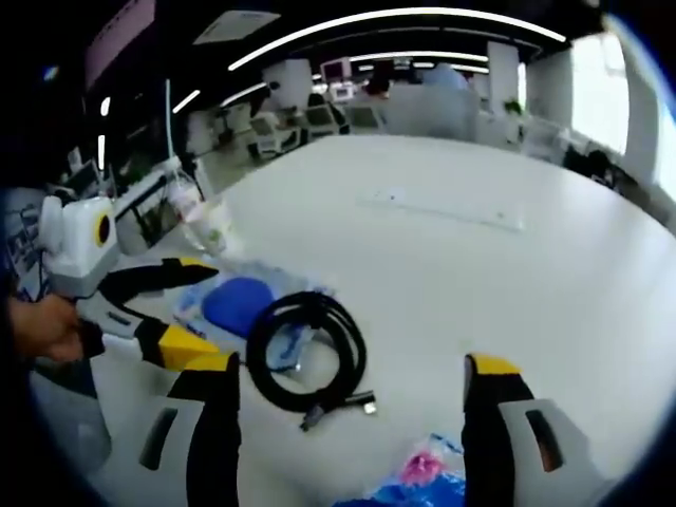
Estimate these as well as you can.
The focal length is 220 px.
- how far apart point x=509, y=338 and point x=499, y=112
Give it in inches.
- 134.0 in
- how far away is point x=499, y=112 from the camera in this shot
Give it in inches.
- 81.4 in
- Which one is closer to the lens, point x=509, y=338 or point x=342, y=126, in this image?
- point x=509, y=338
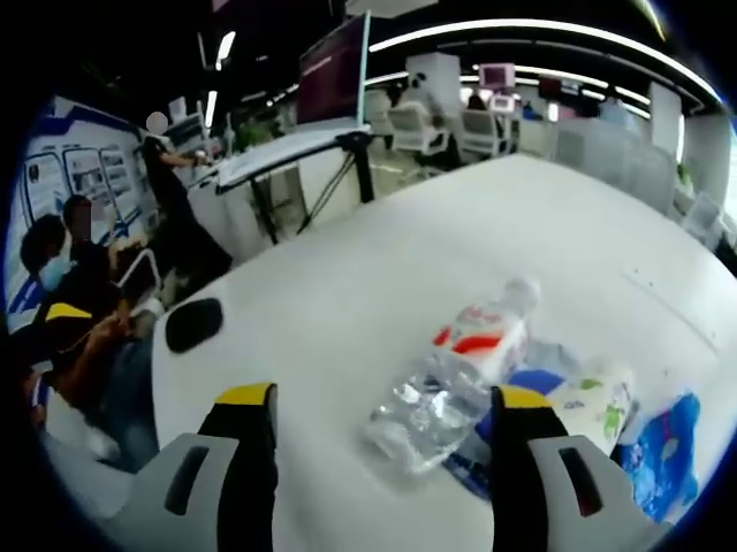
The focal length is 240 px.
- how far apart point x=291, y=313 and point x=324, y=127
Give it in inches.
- 15.6 in
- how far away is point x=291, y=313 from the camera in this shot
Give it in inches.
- 10.0 in
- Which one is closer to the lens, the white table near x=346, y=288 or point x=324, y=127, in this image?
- the white table near x=346, y=288
